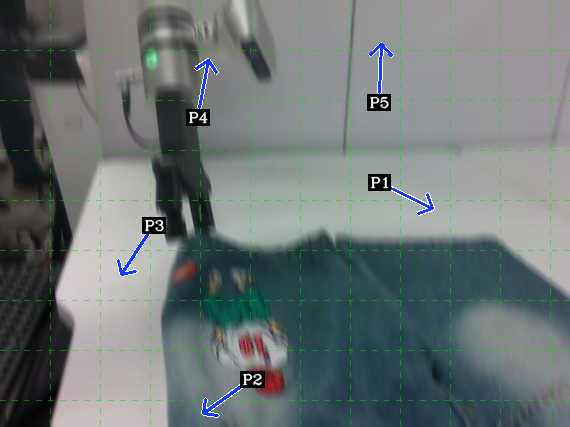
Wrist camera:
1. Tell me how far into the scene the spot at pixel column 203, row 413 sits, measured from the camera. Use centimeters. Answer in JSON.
{"estimate_cm": 35.1}
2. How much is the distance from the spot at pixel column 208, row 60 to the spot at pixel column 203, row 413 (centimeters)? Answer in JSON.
{"estimate_cm": 56.4}
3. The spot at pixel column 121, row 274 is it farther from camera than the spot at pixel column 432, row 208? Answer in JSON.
{"estimate": false}
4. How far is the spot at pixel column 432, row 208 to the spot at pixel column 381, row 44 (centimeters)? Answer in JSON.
{"estimate_cm": 29.1}
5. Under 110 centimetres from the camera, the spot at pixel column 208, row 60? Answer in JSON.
{"estimate": true}
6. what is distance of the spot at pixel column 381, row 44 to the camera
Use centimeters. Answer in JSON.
{"estimate_cm": 82.1}
